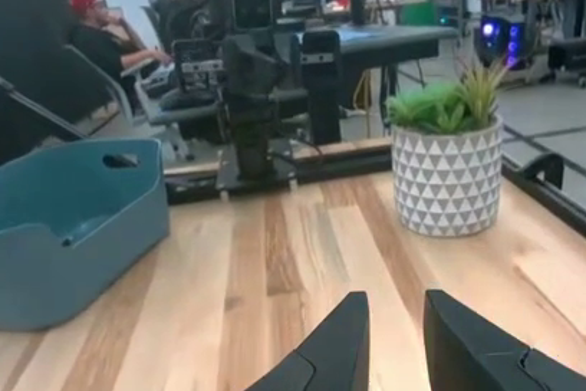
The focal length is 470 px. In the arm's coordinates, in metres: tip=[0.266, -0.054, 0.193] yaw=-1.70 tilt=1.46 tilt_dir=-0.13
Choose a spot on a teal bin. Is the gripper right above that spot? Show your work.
Teal bin: at (20, 243)
Spot straight below the gripper: below the picture
Gap right in the picture ≈ -0.314 m
Gap up in the picture ≈ 0.275 m
Picture right, in the arm's axes = (cos(yaw), sin(yaw)) = (cos(-1.70), sin(-1.70)) = (-0.129, -0.992)
Picture up, in the arm's axes = (-sin(yaw), cos(yaw)) = (0.992, -0.129)
Move = gap right × picture right + gap up × picture up = -0.314 × (-0.129, -0.992) + 0.275 × (0.992, -0.129) = (0.313, 0.276) m
Goal = tip + move = (0.266, -0.054) + (0.313, 0.276) = (0.579, 0.222) m
Length of the move = √(0.313² + 0.276²) = 0.417 m
Lined up (within 0.02 m)? 0.417 ≥ 0.02, so no
